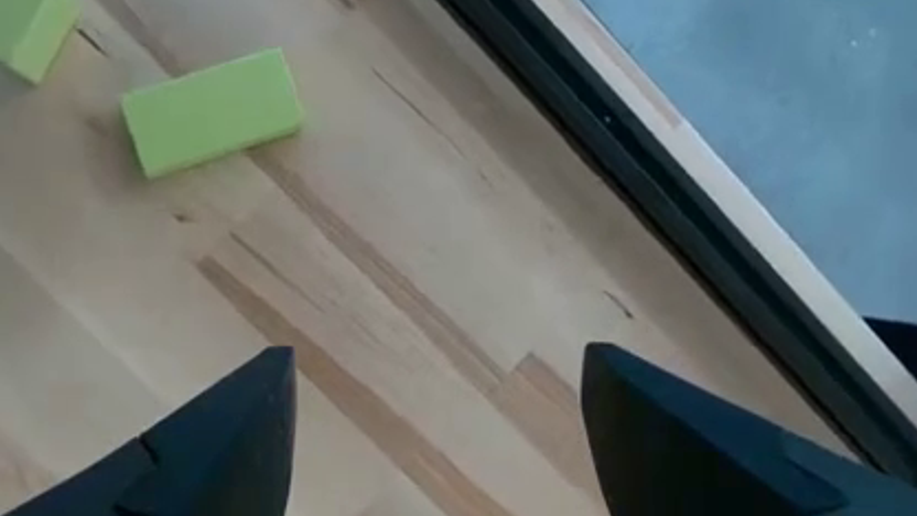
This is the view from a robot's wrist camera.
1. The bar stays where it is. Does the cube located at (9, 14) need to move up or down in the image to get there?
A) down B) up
A) down
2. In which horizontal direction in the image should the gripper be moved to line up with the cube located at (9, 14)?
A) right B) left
B) left
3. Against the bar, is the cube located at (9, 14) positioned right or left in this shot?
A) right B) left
B) left
